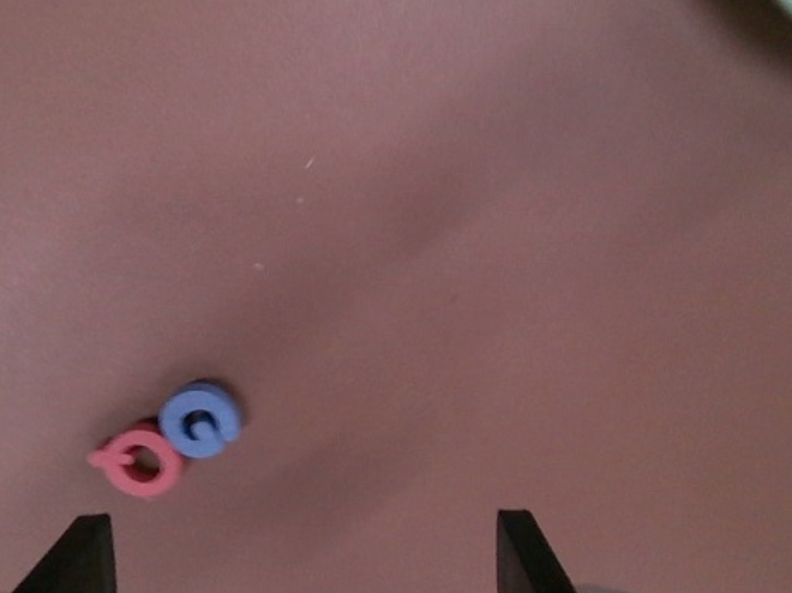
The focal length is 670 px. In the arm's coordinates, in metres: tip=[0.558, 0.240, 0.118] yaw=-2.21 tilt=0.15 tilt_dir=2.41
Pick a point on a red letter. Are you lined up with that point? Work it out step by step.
Red letter: at (143, 465)
Where the gripper would land: (323, 349)
Offset right in the image ≈ -0.081 m
Offset up in the image ≈ -0.053 m
Image right, in the arm's axes = (cos(yaw), sin(yaw)) = (cos(-2.21), sin(-2.21)) = (-0.597, -0.803)
Image up, in the arm's axes = (-sin(yaw), cos(yaw)) = (0.803, -0.597)
Move = offset right × image right + offset up × image up = -0.081 × (-0.597, -0.803) + (-0.053) × (0.803, -0.597) = (0.006, 0.097) m
Goal = tip + move = (0.558, 0.240) + (0.006, 0.097) = (0.564, 0.337) m
Length of the move = √(0.006² + 0.097²) = 0.097 m
Lined up (within 0.02 m)? 0.097 ≥ 0.02, so no
